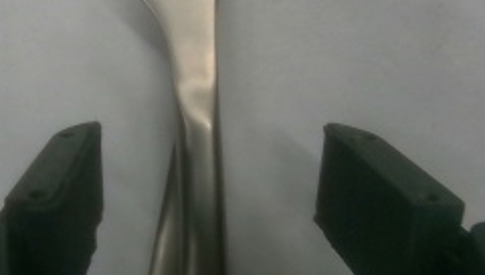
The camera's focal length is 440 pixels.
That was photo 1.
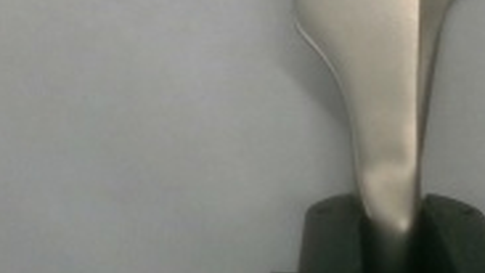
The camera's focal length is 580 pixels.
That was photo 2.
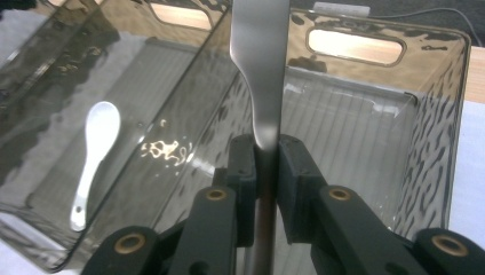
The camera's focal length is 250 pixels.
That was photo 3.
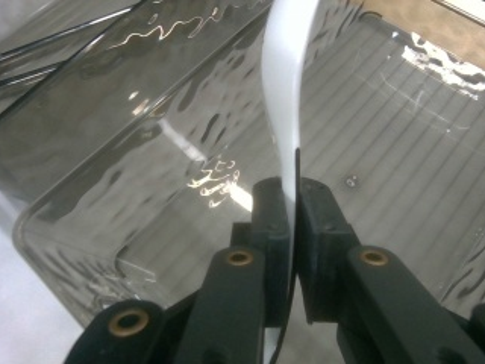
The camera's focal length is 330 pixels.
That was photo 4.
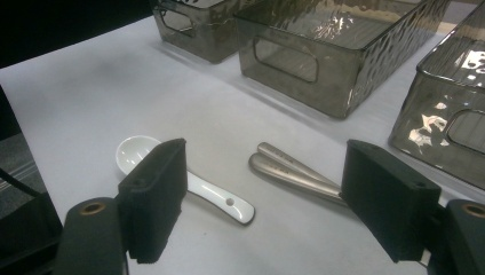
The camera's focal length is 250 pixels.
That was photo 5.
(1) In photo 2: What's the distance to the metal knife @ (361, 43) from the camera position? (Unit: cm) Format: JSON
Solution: {"estimate_cm": 8.9}
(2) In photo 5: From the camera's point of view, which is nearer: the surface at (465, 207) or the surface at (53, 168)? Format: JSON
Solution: {"estimate": "surface at (465, 207)"}
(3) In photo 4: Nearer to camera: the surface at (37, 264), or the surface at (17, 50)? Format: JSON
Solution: {"estimate": "surface at (37, 264)"}
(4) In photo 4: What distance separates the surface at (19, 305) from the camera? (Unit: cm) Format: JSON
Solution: {"estimate_cm": 18.5}
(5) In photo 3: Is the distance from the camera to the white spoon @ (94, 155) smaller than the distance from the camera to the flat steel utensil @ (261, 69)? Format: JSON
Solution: {"estimate": false}
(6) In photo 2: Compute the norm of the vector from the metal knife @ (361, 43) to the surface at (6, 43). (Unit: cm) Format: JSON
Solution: {"estimate_cm": 7.6}
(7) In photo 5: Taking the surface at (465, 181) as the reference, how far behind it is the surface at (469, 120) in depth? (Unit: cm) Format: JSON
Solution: {"estimate_cm": 4.4}
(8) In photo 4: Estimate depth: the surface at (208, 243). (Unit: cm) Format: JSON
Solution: {"estimate_cm": 18.9}
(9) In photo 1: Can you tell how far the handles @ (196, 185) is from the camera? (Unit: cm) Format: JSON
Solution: {"estimate_cm": 11.8}
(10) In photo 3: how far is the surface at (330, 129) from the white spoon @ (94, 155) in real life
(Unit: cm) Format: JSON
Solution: {"estimate_cm": 24.6}
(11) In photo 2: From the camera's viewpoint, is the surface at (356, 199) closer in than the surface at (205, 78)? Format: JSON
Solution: {"estimate": true}
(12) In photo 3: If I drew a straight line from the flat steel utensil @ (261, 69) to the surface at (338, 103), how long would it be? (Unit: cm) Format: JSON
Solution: {"estimate_cm": 19.3}
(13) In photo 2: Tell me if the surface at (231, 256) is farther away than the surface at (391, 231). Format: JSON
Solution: {"estimate": true}
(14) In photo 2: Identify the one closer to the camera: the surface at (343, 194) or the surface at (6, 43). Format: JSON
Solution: {"estimate": "surface at (343, 194)"}
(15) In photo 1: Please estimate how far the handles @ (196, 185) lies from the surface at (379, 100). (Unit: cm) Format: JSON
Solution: {"estimate_cm": 5.6}
